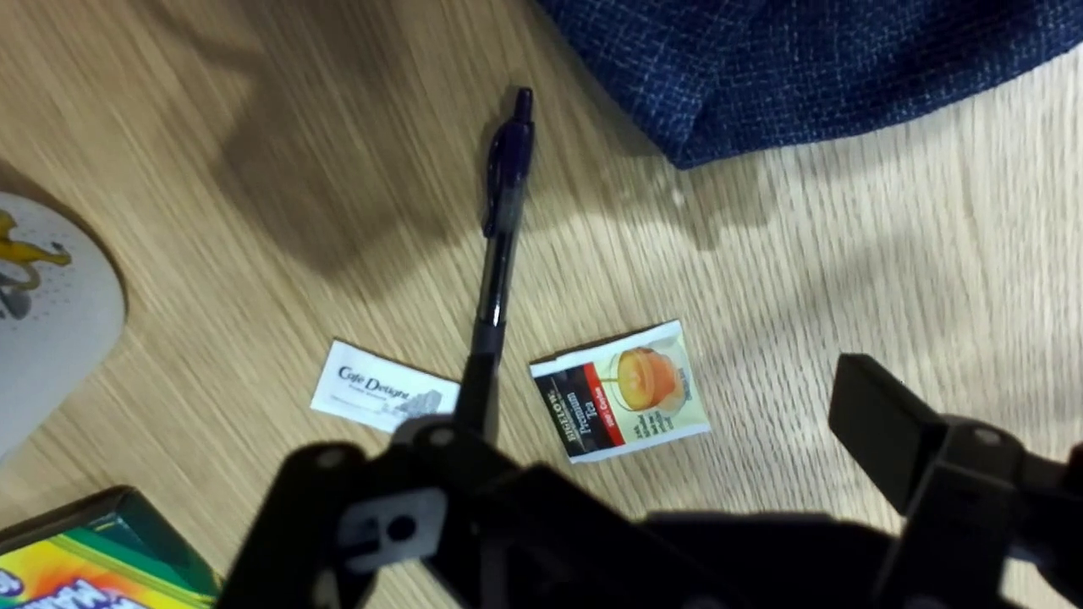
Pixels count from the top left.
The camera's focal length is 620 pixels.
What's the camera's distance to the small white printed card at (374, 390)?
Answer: 265 mm
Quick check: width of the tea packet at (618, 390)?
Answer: 62 mm
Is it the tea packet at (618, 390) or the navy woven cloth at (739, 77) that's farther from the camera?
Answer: The tea packet
